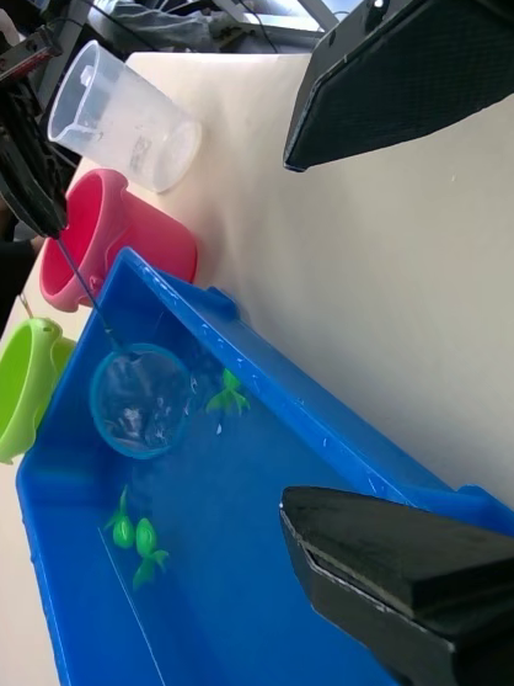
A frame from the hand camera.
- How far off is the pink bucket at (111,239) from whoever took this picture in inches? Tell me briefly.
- Its depth is about 12.6 inches.
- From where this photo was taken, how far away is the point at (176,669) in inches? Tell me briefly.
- It's about 9.9 inches away.
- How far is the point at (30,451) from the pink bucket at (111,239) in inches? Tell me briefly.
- Roughly 6.3 inches.
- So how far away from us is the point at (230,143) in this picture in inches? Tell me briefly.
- That's 15.7 inches.
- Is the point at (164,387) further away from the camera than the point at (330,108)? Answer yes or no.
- yes
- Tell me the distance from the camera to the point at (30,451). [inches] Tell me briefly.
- The point at (30,451) sits about 13.5 inches away.
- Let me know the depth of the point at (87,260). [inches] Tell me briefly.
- 12.5 inches or so.
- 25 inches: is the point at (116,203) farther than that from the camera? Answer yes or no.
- no
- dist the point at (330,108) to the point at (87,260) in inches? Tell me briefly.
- The distance is about 10.6 inches.
